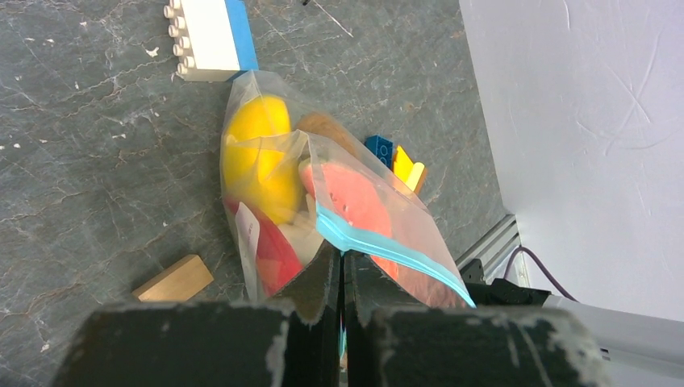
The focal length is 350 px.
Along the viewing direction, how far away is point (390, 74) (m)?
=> 0.506 m
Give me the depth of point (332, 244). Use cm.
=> 12.1 cm
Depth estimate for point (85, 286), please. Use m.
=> 0.242 m
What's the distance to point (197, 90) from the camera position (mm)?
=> 309 mm
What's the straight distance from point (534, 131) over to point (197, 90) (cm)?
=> 63.0 cm
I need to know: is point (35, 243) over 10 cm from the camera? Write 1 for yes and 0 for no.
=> 1
